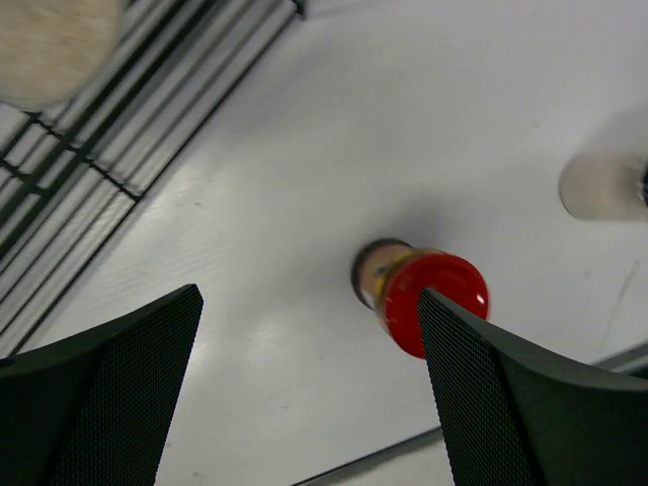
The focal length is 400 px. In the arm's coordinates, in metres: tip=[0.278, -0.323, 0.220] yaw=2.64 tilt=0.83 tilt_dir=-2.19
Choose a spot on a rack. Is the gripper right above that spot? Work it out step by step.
Rack: at (82, 162)
Spot straight below the gripper: (287, 252)
Gap right in the picture: about -0.171 m
Gap up in the picture: about 0.074 m
Picture right, in the arm's axes = (cos(yaw), sin(yaw)) = (cos(2.64), sin(2.64)) = (-0.877, 0.481)
Picture up, in the arm's axes = (-sin(yaw), cos(yaw)) = (-0.481, -0.877)
Move = gap right * picture right + gap up * picture up = -0.171 * (-0.877, 0.481) + 0.074 * (-0.481, -0.877) = (0.114, -0.147) m
Goal = tip + move = (0.278, -0.323) + (0.114, -0.147) = (0.392, -0.470) m
Length of the move = sqrt(0.114^2 + (-0.147)^2) = 0.186 m
Lined up (within 0.02 m)? 0.186 >= 0.02, so no
